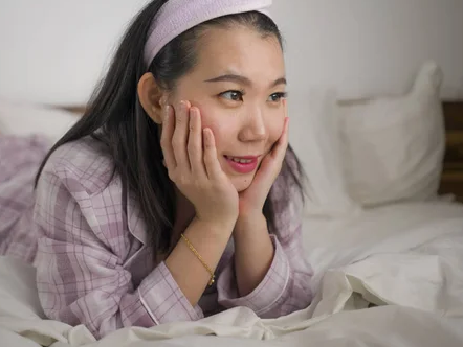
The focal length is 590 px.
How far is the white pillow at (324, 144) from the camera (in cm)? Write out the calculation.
Edge pixels: (308, 89), (334, 218)
Actual size ≈ 37.3 cm
Size in the image = √((334 - 308)² + (218 - 89)²) = 132 px
Depth = focal length · actual size / size in the image = 590 · 37.3 / 132 = 166.7 cm
